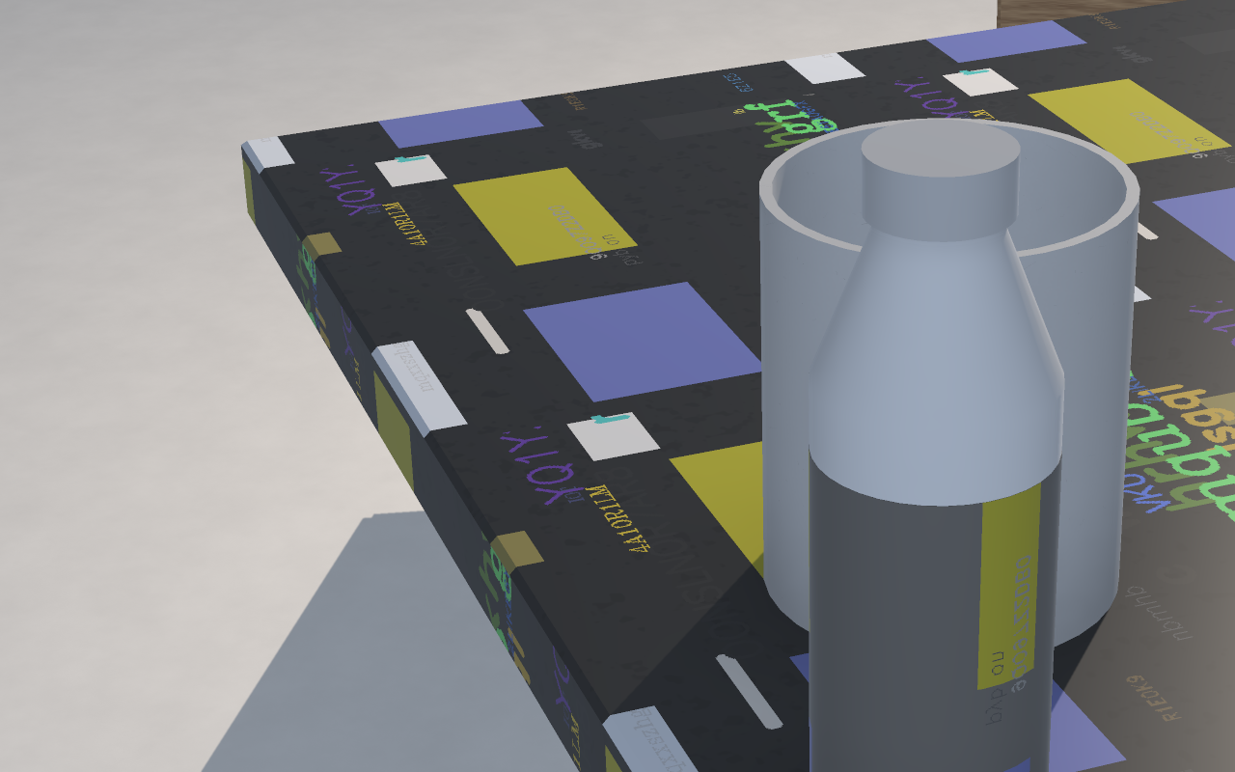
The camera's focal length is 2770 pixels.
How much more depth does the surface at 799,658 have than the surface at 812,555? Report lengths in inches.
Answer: 4.0
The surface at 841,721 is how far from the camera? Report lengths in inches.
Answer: 22.1
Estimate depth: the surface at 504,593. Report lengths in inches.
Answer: 28.0
